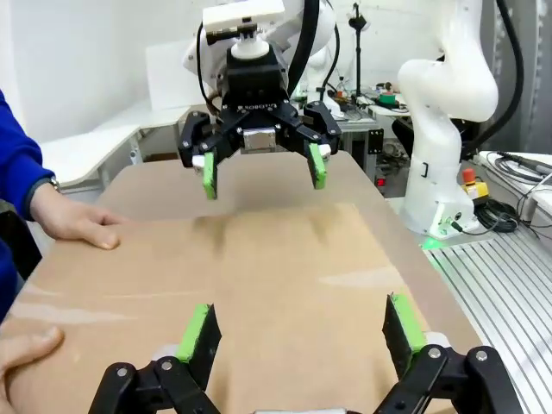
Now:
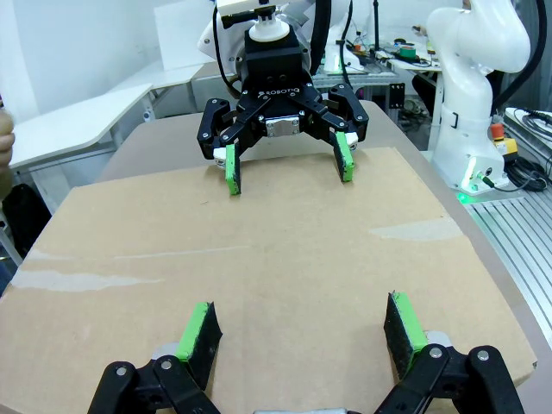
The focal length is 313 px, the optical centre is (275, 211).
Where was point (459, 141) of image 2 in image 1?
[428, 189]
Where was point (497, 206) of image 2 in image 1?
[466, 249]
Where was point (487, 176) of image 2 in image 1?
[456, 221]
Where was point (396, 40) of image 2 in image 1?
[377, 85]
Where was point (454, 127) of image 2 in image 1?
[424, 175]
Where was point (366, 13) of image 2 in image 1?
[349, 58]
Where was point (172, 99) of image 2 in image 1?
[159, 140]
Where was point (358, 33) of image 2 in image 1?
[341, 78]
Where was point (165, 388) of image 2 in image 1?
on the gripper
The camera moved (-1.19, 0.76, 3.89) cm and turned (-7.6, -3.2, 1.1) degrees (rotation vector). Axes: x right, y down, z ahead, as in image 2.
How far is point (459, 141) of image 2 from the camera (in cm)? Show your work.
Match in image 1: (428, 189)
Lens distortion: too large to triangulate
Estimated depth ≈ 57.2 cm
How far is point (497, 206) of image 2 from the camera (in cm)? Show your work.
Match in image 1: (466, 249)
Lens distortion: too large to triangulate
Estimated depth ≈ 56.1 cm
